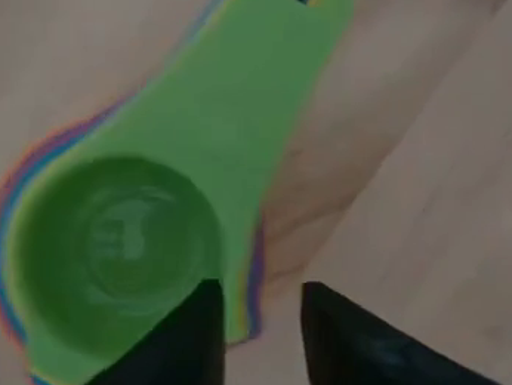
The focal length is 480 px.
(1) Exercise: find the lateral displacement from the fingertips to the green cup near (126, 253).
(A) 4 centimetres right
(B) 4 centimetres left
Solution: (B)
